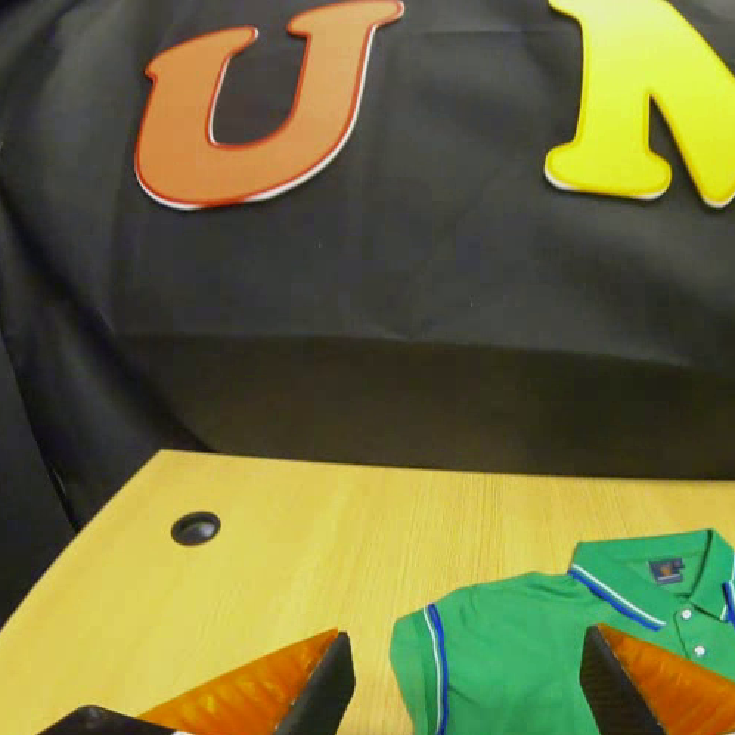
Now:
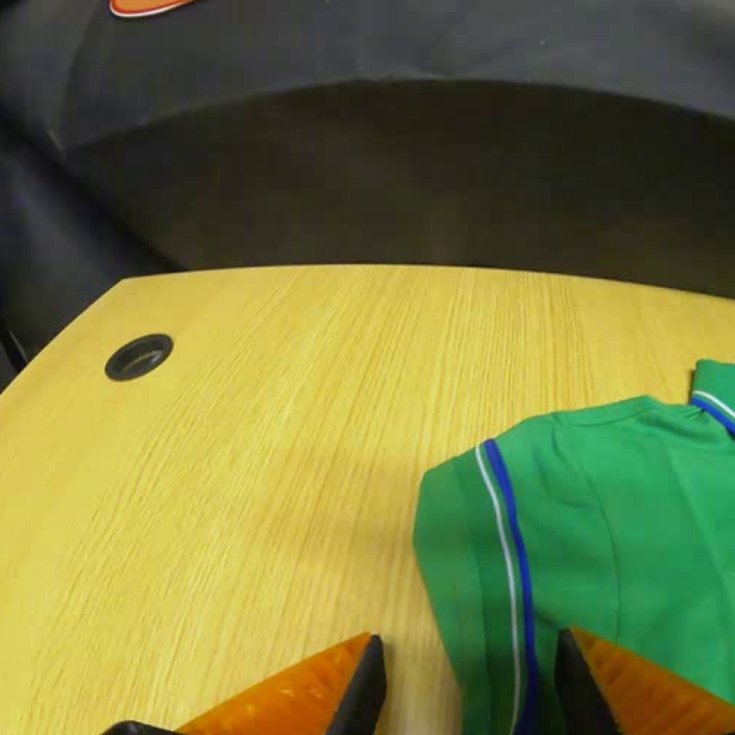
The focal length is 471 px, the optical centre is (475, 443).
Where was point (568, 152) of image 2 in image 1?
[493, 393]
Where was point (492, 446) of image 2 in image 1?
[433, 609]
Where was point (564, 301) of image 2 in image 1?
[492, 498]
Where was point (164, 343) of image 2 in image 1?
[210, 519]
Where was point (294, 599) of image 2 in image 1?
hidden
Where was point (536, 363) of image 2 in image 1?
[467, 549]
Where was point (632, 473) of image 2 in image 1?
[518, 620]
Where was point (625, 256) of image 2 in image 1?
[538, 458]
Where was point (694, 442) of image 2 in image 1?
[565, 598]
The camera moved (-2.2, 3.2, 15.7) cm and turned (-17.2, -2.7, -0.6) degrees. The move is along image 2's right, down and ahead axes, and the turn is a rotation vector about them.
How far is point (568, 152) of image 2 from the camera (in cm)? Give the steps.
In image 1: (493, 393)
Lens distortion: too large to triangulate
Estimated depth ~ 24.5 cm
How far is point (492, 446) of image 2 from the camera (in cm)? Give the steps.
In image 1: (433, 609)
Lens distortion: too large to triangulate
Estimated depth ~ 20.2 cm
